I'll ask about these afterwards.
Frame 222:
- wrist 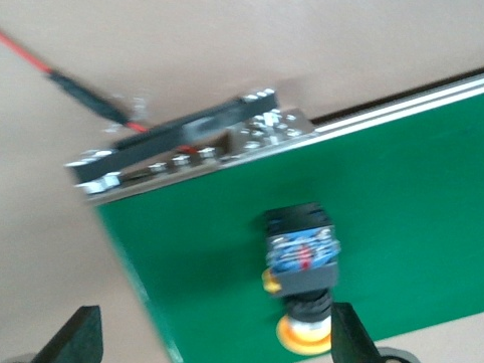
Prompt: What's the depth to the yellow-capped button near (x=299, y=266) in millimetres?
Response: 199 millimetres

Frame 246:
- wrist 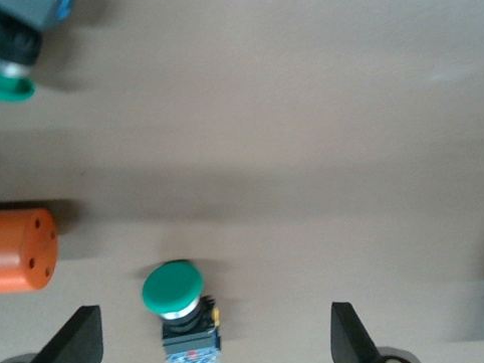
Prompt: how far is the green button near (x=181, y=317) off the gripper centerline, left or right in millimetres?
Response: left 28 millimetres

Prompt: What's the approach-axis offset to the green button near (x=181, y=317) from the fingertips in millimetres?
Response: 73 millimetres

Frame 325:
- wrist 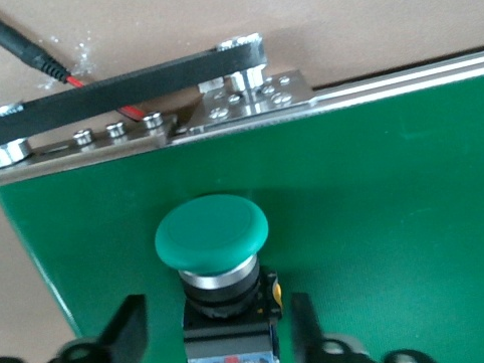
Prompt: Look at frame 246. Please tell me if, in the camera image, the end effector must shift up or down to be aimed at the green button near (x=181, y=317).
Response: down

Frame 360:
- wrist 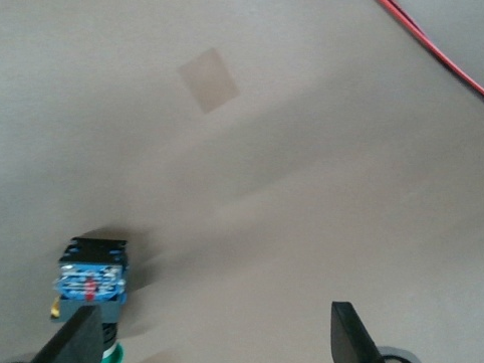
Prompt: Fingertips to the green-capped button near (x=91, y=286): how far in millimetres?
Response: 89 millimetres

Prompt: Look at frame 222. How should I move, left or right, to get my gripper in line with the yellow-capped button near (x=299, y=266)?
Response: right

